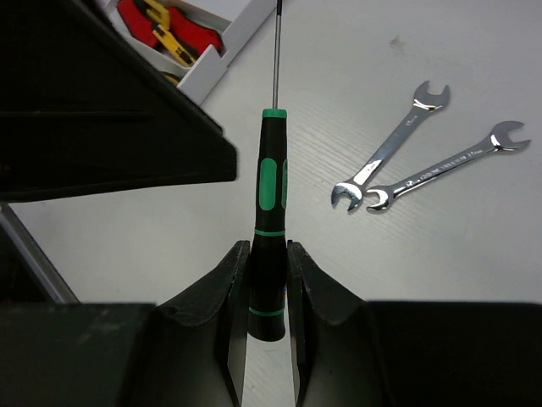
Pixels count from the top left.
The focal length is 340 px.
true distance the screwdriver at (270, 182) to the white organiser tray at (212, 72): 305 mm
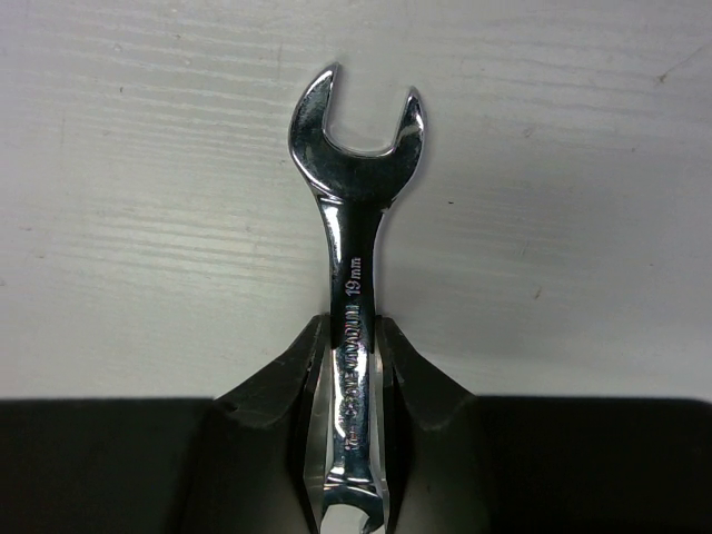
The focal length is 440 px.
true distance the spot at (639, 381) to the silver open-end wrench at (354, 223): 114 mm
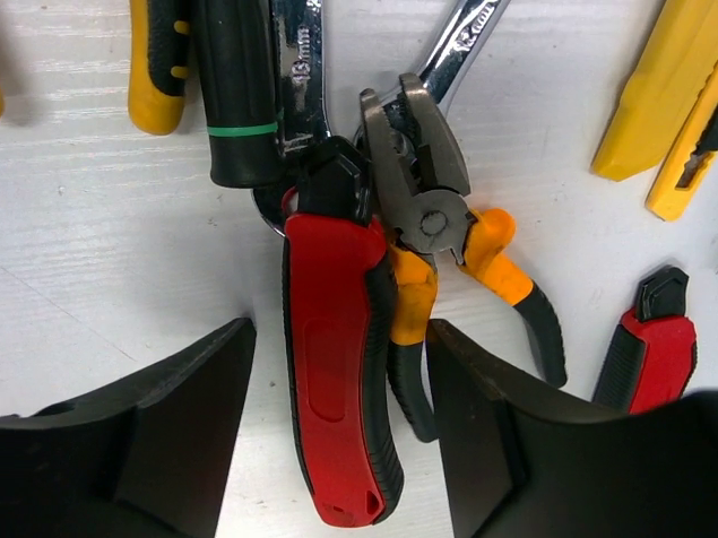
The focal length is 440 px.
true distance the spot at (450, 271) to the red cutter at (336, 372): 52 mm
